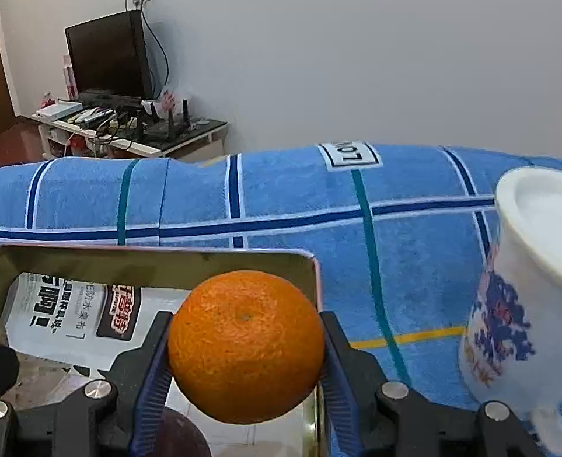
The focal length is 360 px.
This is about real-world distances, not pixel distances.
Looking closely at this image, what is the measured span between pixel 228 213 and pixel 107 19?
1.77 m

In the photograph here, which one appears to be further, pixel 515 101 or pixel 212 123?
pixel 212 123

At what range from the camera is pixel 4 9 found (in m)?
2.44

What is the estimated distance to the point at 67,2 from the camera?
5.746ft

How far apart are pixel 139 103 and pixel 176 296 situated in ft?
5.16

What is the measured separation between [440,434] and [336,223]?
152mm

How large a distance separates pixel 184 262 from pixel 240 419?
110mm

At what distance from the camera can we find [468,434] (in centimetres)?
6.6

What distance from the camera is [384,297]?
203 millimetres

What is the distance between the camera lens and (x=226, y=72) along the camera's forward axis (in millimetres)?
1363

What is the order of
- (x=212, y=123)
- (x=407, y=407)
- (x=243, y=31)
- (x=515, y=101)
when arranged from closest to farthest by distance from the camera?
(x=407, y=407), (x=515, y=101), (x=243, y=31), (x=212, y=123)

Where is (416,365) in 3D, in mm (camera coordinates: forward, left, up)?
(173, -74, -72)

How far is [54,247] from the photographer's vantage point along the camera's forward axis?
179 mm

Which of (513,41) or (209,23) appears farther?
(209,23)

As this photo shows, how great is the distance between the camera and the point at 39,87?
2587 mm

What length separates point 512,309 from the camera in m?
0.12

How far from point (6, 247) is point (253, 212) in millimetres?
161

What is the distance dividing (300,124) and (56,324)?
1.21 metres

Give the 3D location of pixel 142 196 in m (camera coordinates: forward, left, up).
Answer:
(0.222, 0.090, 0.021)

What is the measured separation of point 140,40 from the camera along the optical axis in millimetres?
1369

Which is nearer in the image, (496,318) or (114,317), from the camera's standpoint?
(496,318)

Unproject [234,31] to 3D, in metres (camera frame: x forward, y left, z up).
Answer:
(1.232, 0.161, 0.764)

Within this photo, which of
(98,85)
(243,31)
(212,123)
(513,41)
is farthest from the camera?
(98,85)
